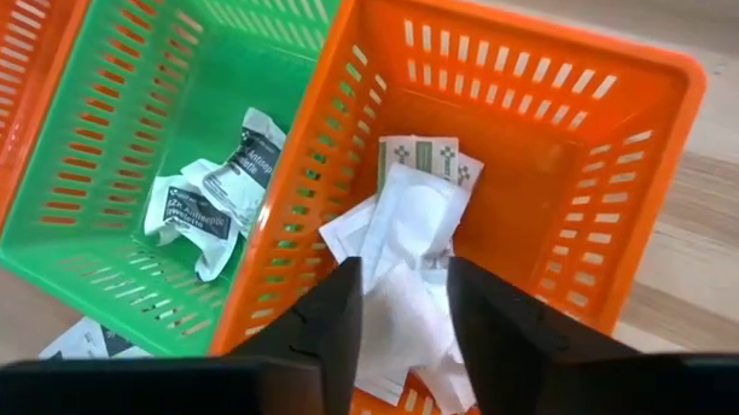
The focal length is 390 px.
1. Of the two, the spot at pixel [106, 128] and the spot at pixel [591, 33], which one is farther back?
the spot at pixel [106, 128]
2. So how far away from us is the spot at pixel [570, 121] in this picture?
155 mm
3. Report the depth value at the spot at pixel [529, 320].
69 mm
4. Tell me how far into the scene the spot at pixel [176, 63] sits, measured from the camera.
200 mm
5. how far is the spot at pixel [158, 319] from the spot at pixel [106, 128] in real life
94 mm
